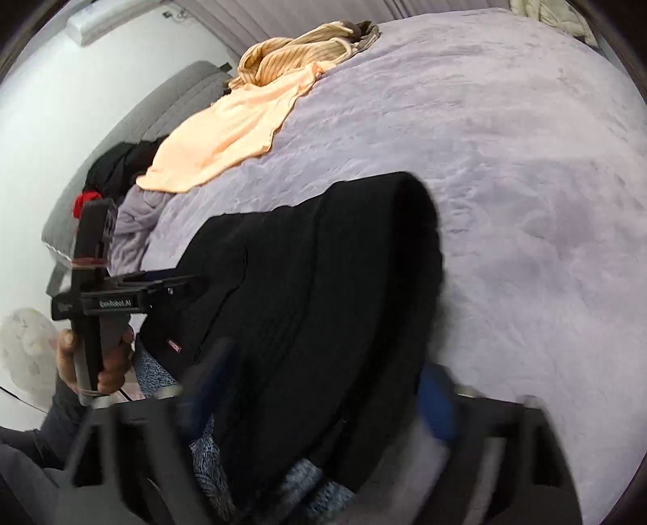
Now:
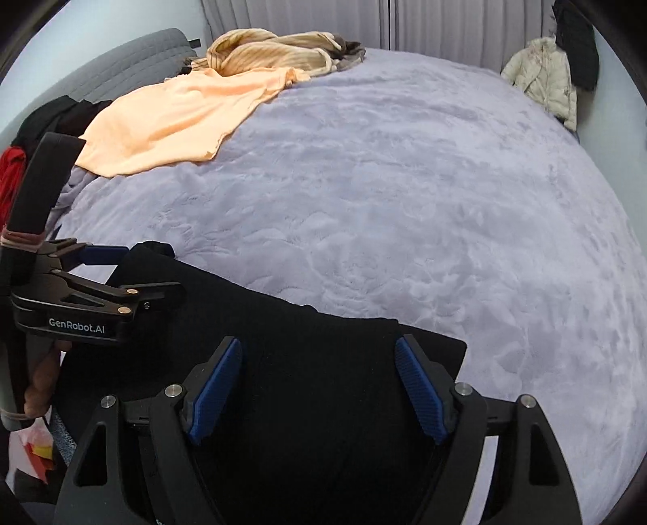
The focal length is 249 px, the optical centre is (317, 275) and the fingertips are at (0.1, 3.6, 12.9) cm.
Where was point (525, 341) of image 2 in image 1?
[550, 208]
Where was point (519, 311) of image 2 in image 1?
[537, 183]
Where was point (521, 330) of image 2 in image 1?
[543, 199]
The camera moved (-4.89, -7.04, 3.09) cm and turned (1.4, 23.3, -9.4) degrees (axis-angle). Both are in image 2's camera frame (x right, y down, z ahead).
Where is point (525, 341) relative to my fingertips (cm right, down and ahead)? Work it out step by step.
Same point in image 1: (550, 208)
Lens distortion: large, but it has little effect on this depth
Corrected for the turn = (550, 208) rotated by (-1.4, -23.3, 9.4) degrees = (411, 252)
Parallax in x = 411 - 525 = -114 px
Pixels from centre = 411 - 317 = 94 px
Depth = (focal length * move right - pixels from centre * move ahead) / parallax = (249 * (-4.89) - 94 * 3.09) / (-114) = (-1217.61 - 290.46) / (-114) = -1508.07 / (-114) = 13.2 cm
Right of the camera ~ 15.6 cm
Down from the camera ~ 5.0 cm
Offset = (right, down, depth) - fingertips = (15.6, 5.0, 13.2) - (0.1, 3.6, 12.9) = (15.5, 1.4, 0.3) cm
Is that point where the fingertips would close? no
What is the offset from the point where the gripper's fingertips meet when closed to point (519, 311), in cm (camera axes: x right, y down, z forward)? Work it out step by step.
Same point in image 1: (537, 183)
Lens distortion: too large to triangulate
Estimated depth ~ 14.8 cm
Right of the camera ~ 16.0 cm
Down from the camera ~ 2.8 cm
Offset = (right, down, depth) - fingertips = (16.0, 2.8, 14.8) - (0.1, 3.6, 12.9) = (15.9, -0.8, 1.9) cm
Is that point where the fingertips would close? no
